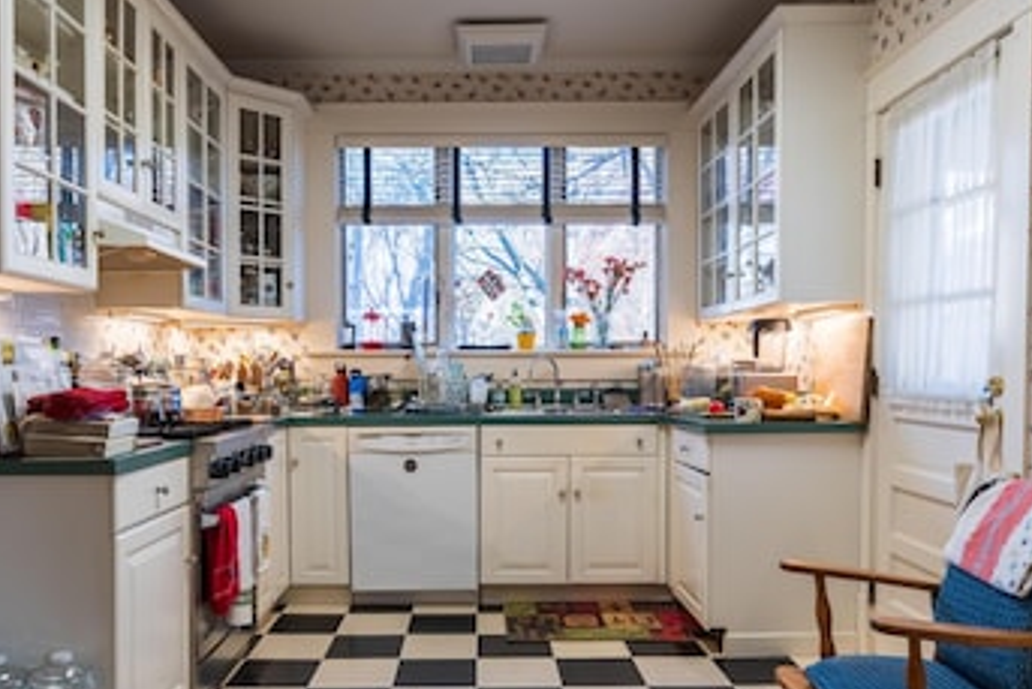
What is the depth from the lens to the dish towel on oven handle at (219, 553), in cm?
285.5
